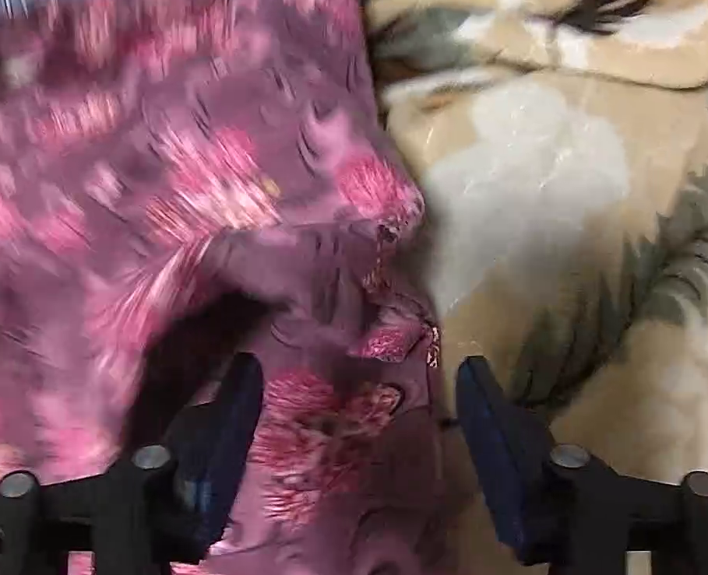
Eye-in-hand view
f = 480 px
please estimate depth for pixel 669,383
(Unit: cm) 12.8 cm
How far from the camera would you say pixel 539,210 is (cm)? 17.8 cm
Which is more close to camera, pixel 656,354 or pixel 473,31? Pixel 656,354
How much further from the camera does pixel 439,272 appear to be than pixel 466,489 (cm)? 4.5 cm
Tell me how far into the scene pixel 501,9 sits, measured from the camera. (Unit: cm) 20.5 cm
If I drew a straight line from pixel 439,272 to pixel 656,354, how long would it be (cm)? 8.6 cm
